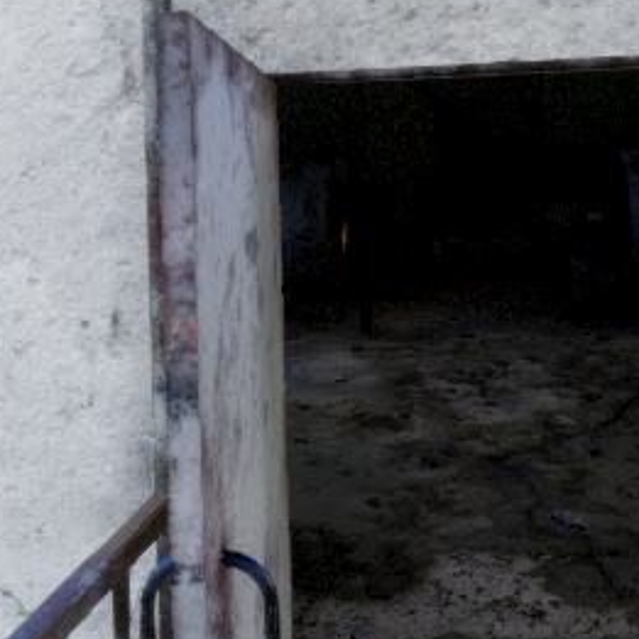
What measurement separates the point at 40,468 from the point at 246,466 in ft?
4.15

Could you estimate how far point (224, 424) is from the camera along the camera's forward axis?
1.43 meters

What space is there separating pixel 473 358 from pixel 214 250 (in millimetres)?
6548

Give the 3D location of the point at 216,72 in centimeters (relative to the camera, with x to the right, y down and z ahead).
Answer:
(-18, -44, 132)

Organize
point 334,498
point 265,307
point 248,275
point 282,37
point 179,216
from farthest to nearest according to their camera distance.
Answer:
point 334,498 > point 282,37 > point 265,307 > point 248,275 > point 179,216

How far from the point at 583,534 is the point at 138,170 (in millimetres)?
3060

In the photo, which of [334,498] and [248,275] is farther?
[334,498]

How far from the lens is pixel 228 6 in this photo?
2.22 meters

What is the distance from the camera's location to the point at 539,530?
14.2 feet

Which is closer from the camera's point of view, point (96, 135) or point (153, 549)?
point (96, 135)

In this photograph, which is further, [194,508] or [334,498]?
[334,498]

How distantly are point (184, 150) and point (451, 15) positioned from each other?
1257 mm

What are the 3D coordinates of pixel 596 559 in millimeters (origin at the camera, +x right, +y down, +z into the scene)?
(1323, 1090, 4013)

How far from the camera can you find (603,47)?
201 cm

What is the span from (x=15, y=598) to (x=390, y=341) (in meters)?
5.93

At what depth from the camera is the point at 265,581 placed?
1419 mm

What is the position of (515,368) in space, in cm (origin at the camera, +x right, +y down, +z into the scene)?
(177, 37, 727)

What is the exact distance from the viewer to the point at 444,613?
11.9 feet

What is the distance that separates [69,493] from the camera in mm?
2672

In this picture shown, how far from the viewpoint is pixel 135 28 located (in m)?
2.30

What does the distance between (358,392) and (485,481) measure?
1941 mm

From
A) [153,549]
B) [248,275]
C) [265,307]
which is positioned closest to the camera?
[248,275]

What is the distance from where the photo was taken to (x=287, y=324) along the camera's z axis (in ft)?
30.9
